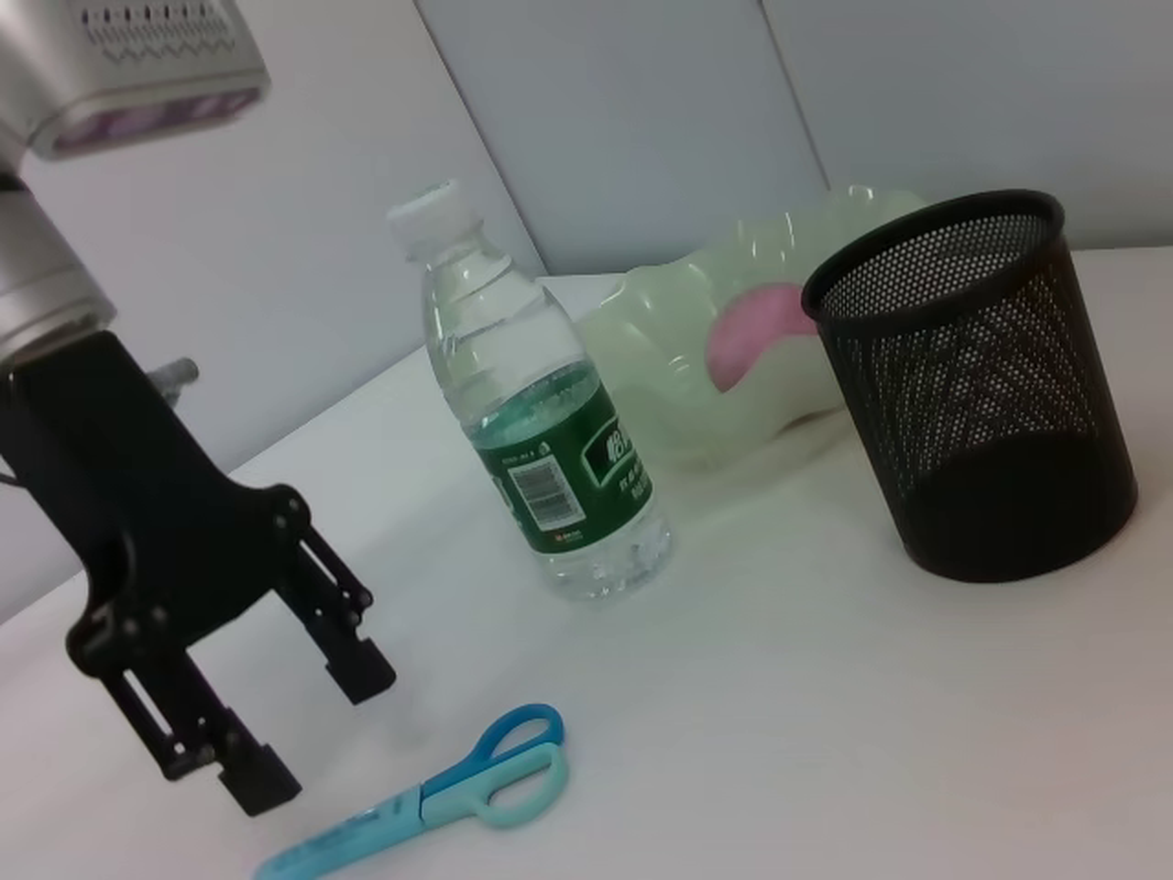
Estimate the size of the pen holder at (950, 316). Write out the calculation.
Real span: about 12.9 cm
Edges: (920, 211), (1018, 578)
Span in the image = sqrt((1018 - 920)^2 + (578 - 211)^2) = 380 px
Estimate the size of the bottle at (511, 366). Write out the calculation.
Real span: about 17.9 cm
Edges: (425, 193), (623, 589)
Span in the image = sqrt((623 - 425)^2 + (589 - 193)^2) = 443 px
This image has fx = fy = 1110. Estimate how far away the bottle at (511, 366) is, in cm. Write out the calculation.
Depth = focal length * real span / span in the image = 1110 * 17.9 / 443 = 44.9 cm
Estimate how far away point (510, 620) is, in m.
0.486
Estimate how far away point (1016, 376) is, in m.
0.337
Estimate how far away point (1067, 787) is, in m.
0.287
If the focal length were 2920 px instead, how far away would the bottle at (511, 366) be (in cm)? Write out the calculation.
Depth = focal length * real span / span in the image = 2920 * 17.9 / 443 = 118.0 cm
